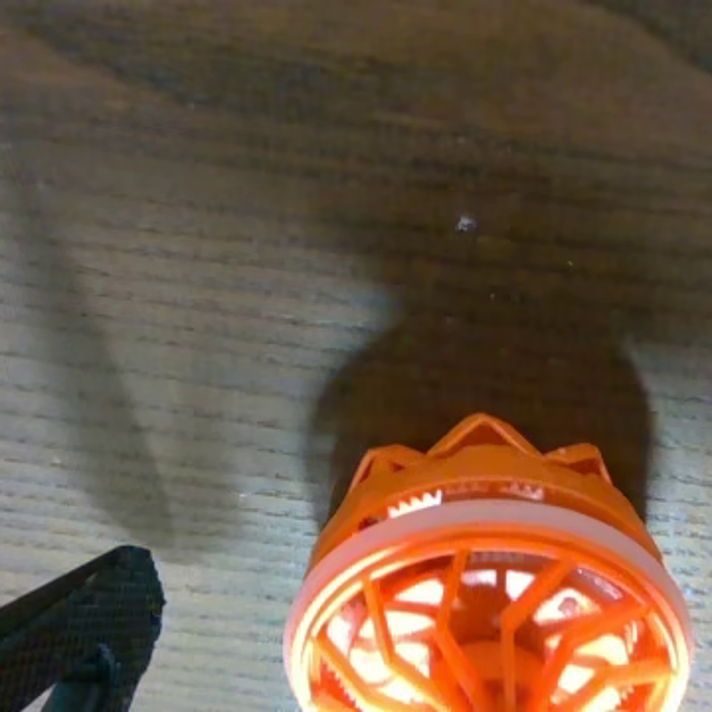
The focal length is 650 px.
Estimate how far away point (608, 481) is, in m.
0.092
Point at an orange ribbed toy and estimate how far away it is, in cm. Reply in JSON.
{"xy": [489, 602], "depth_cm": 7.5}
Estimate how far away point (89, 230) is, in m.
0.080
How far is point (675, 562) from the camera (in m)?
0.102
